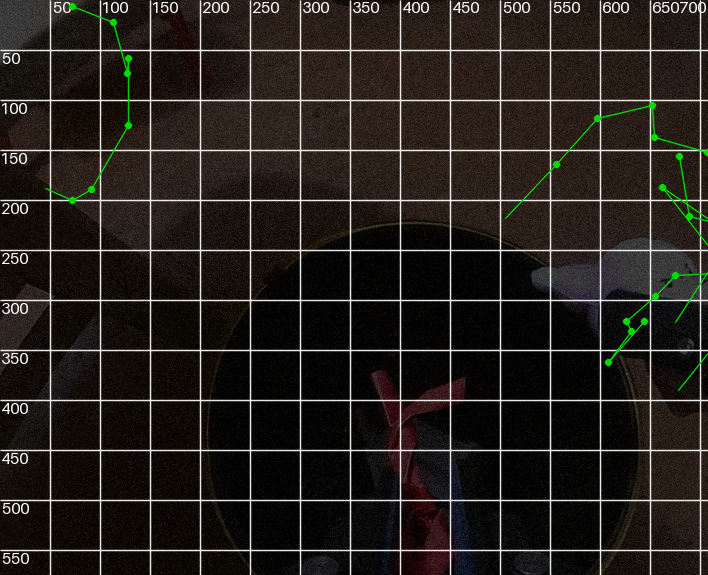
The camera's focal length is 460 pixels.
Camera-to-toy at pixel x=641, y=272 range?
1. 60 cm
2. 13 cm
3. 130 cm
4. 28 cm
2
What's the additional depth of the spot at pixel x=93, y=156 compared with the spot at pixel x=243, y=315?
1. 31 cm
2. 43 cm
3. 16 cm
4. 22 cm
2
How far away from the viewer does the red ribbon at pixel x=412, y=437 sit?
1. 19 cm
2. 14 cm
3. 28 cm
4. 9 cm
2
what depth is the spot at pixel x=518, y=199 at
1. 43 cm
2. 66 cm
2
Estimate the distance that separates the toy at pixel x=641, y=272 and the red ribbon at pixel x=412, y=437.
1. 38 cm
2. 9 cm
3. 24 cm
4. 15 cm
2
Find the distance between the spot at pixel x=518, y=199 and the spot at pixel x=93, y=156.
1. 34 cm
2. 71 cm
2
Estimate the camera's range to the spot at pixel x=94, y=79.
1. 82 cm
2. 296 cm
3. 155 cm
1
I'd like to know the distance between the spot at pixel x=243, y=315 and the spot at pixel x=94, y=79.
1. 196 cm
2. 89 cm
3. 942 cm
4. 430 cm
2
